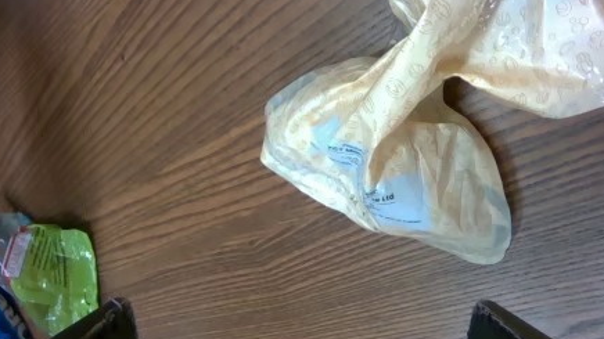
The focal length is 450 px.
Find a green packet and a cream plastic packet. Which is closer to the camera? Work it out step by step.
Green packet: at (49, 269), depth: about 41.4 cm
Cream plastic packet: at (554, 10), depth: about 15.8 cm
Compare the depths: 15.8 < 41.4
Closer: cream plastic packet
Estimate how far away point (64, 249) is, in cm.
40.9
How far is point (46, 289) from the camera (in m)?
0.415
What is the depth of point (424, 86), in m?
0.153
